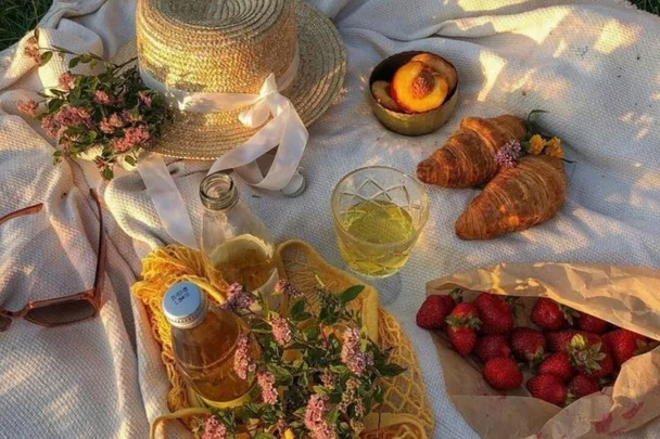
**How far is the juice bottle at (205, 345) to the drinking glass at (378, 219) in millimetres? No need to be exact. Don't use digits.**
two hundred ninety-one millimetres

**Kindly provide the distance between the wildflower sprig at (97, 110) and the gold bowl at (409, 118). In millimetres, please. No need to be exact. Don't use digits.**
three hundred forty-three millimetres

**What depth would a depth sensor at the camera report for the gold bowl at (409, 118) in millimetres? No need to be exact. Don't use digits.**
one thousand one hundred ninety-six millimetres

